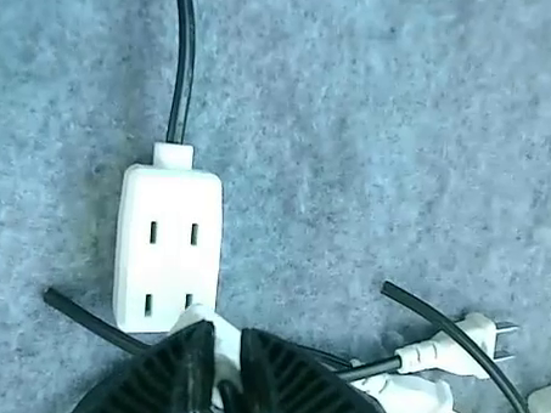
<question>Tell which is farther away: the spot at pixel (535, 345) or the double outlet socket at (170, 250).</question>
<answer>spot at pixel (535, 345)</answer>
<question>Please determine how far apart the double outlet socket at (170, 250) and the spot at pixel (417, 339) are. Report lengths in metres. Leave out the unit.</question>
<answer>0.110</answer>
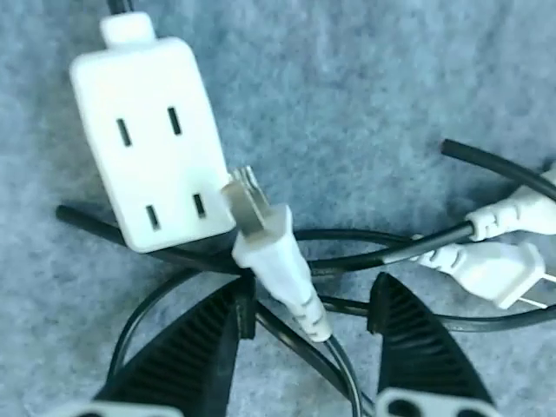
<question>Please determine how far apart the spot at pixel (32, 249) and the white outlet block at (143, 143) are. Report lengths in metres. Leave out the unit.</question>
<answer>0.053</answer>
